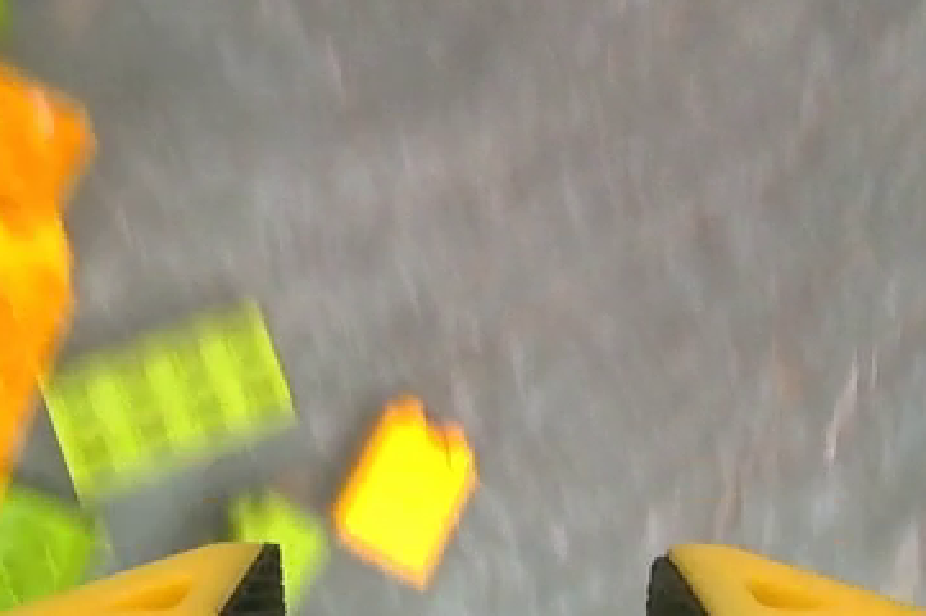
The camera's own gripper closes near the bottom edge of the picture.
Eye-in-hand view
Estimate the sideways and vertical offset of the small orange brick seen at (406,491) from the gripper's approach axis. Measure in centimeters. The in-plane displacement from the gripper axis to the small orange brick seen at (406,491) amounts to 1.8 cm to the left and 13.5 cm down.
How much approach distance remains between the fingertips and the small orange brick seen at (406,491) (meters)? That'd be 0.169 m.
